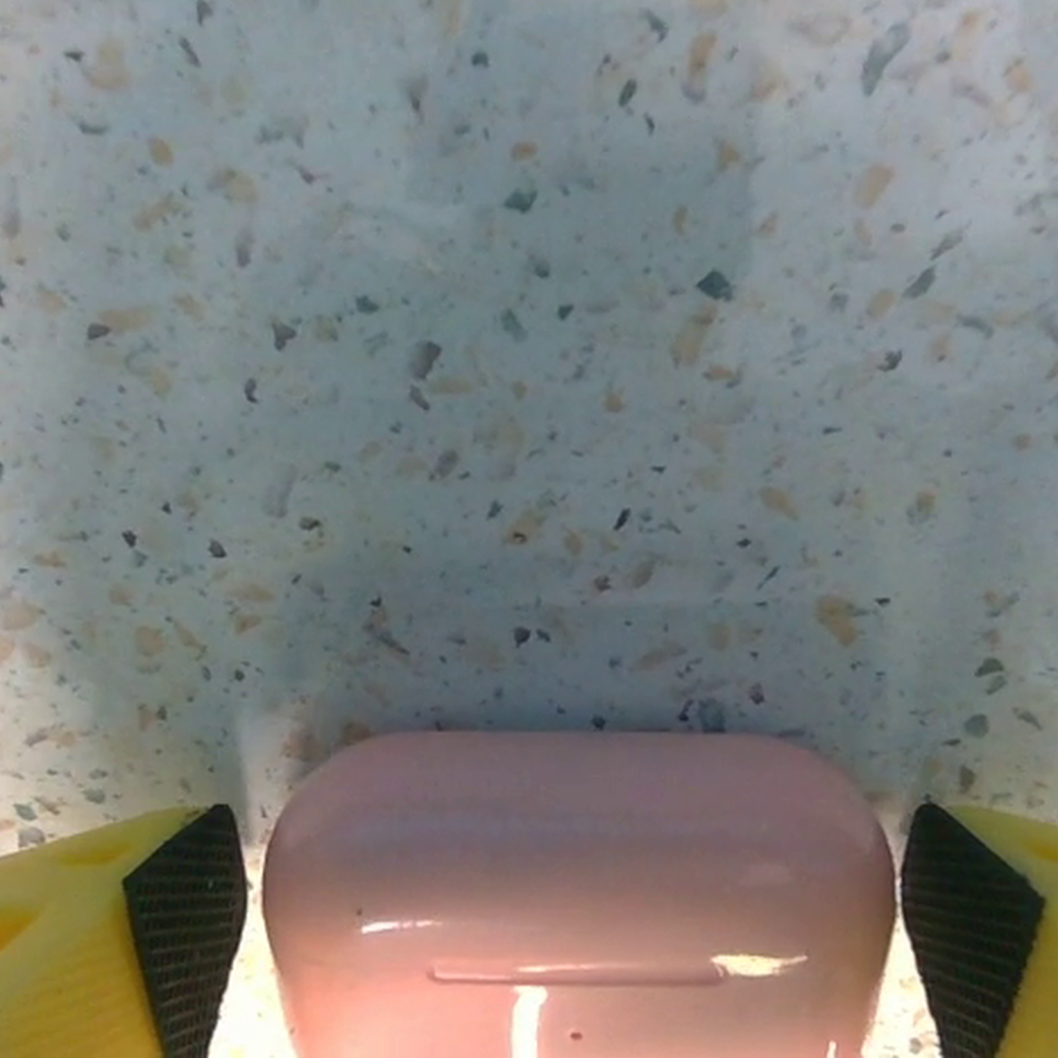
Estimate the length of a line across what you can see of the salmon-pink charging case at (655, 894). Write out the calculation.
Real span: about 5.7 cm
Edges: (263, 894), (891, 894)
Apparent span = 891 - 263 = 628 px
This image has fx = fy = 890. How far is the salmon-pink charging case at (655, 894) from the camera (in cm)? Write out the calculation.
Distance = focal length * real span / apparent span = 890 * 5.7 / 628 = 8.1 cm
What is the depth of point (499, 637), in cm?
8.8
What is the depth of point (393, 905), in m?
0.08
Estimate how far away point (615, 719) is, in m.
0.09
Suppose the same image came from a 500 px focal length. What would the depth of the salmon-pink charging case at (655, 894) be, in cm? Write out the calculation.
Distance = focal length * real span / apparent span = 500 * 5.7 / 628 = 4.5 cm
